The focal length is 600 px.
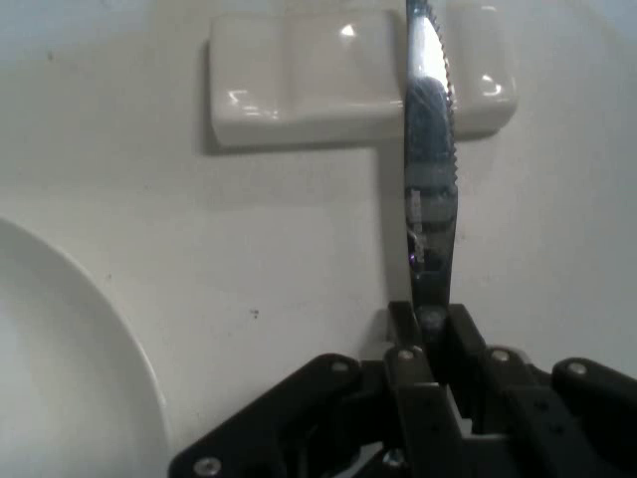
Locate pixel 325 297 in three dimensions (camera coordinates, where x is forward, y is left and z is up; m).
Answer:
(0.212, -0.002, -0.021)

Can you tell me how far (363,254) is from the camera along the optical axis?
0.215 m

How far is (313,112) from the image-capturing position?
0.201 meters

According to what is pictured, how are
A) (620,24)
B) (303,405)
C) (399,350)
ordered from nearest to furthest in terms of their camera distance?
(303,405)
(399,350)
(620,24)

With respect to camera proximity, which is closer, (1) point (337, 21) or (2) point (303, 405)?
(2) point (303, 405)

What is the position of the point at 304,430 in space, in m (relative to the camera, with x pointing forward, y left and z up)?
(0.120, 0.003, -0.038)

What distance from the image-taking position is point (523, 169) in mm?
223

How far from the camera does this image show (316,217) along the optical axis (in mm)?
216

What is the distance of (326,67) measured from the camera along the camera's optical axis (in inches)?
8.01

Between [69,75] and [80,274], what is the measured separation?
0.082 meters

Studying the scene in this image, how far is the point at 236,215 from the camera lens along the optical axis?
0.704 ft

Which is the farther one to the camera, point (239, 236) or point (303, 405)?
point (239, 236)

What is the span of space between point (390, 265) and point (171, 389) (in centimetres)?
8.7

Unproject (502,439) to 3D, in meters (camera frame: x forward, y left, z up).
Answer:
(0.108, -0.033, -0.036)

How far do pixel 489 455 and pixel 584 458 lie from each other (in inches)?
0.62

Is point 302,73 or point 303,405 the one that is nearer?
point 303,405

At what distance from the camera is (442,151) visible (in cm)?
18.6

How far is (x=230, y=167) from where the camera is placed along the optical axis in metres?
0.217

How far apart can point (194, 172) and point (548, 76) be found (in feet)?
0.451

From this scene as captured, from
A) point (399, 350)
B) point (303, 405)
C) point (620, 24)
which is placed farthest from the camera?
point (620, 24)

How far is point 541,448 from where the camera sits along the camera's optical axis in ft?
0.320

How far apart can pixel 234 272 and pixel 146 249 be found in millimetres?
31

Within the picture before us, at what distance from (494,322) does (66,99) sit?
17.2 centimetres
